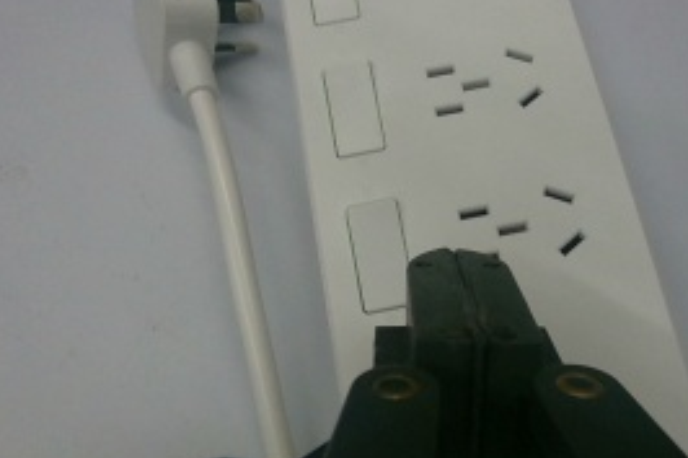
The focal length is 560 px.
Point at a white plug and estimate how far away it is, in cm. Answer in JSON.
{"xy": [179, 9], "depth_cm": 15.7}
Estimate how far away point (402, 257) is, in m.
0.144
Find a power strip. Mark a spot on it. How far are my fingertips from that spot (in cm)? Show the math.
Where the fingertips would meet: at (446, 306), depth ~ 11.2 cm
Power strip: at (461, 156), depth ~ 15.0 cm
Ahead = object depth - fingertip depth = 15.0 - 11.2 = 3.8 cm
Right of the fingertips ~ 0.7 cm
Down from the fingertips ~ -3.7 cm
Straight-line distance = sqrt(ahead**2 + right**2 + down**2) = sqrt(3.8**2 + 0.7**2 + (-3.7)**2) = 5.3 cm
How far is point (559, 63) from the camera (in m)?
0.157
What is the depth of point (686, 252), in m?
0.167
